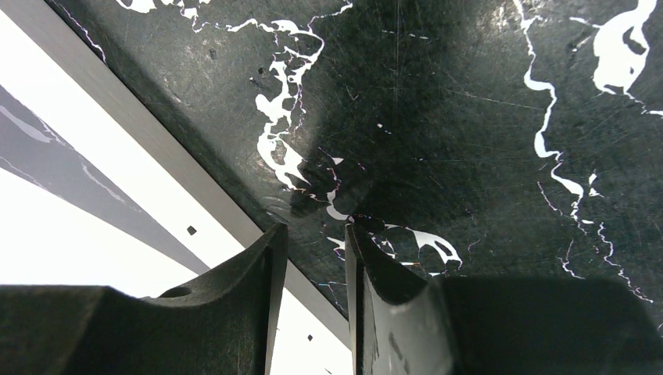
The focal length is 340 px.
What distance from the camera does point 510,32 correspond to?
0.284 ft

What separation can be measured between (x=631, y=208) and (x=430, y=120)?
0.244ft

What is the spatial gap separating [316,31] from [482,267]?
0.118 m

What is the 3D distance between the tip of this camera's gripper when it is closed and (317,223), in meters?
0.005

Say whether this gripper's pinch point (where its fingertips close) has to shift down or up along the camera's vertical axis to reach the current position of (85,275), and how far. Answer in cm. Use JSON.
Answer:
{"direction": "down", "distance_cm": 4.6}

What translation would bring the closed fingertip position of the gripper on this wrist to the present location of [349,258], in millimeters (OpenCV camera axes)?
(15, 10, -11)

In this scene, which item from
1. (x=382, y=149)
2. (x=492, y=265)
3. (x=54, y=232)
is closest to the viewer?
(x=382, y=149)

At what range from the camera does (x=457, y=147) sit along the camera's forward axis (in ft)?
0.367

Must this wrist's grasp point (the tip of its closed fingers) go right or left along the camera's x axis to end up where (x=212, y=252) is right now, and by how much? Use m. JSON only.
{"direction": "left", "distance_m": 0.052}

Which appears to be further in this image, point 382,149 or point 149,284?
point 149,284

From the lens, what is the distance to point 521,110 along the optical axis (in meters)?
0.099

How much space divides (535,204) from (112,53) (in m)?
0.159

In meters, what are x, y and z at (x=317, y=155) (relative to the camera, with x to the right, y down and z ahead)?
(-0.006, -0.013, 0.128)

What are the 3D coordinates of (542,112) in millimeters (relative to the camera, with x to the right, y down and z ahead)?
(62, -23, 98)

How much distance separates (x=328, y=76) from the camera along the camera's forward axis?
10.6cm

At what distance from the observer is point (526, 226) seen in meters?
0.128

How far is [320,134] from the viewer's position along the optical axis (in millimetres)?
121

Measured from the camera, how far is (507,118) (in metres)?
0.101

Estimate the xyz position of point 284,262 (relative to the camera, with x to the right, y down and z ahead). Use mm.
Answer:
(-21, 32, 152)

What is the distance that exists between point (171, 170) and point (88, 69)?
0.044 metres

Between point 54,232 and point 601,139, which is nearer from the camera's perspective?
point 601,139

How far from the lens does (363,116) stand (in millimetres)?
112

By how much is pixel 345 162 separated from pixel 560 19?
0.075m

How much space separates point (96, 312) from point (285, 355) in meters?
0.221

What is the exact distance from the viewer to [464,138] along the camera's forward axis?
109 mm

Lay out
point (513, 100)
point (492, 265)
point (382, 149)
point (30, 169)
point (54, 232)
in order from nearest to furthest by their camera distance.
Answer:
point (513, 100) < point (382, 149) < point (492, 265) < point (30, 169) < point (54, 232)

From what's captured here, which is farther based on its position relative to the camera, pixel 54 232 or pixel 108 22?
pixel 54 232
